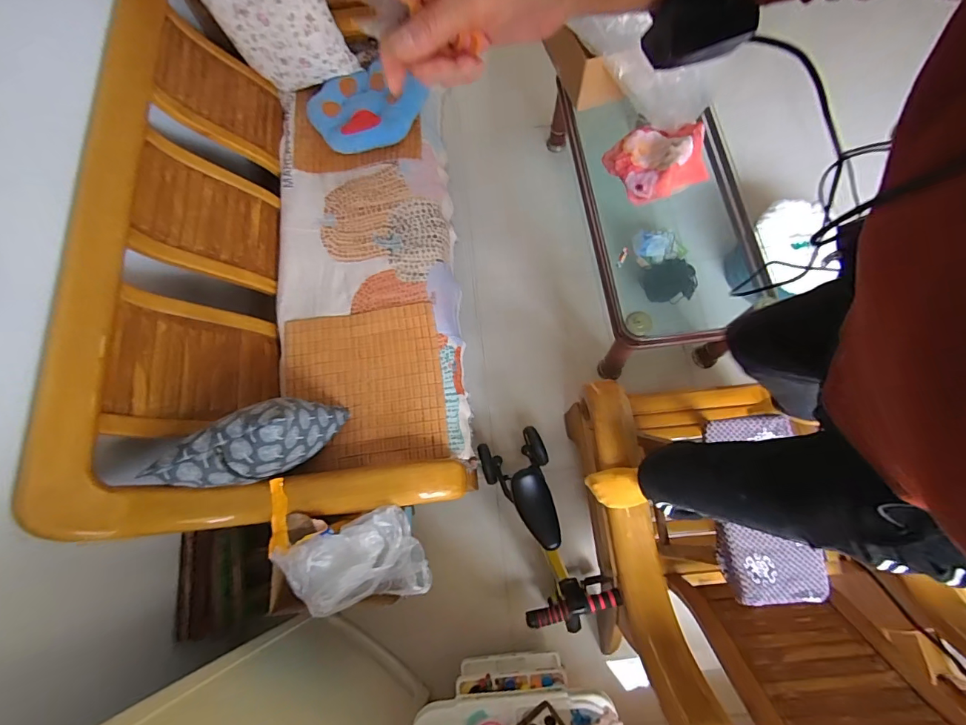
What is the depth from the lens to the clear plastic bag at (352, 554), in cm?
105.1
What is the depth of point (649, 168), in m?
1.320
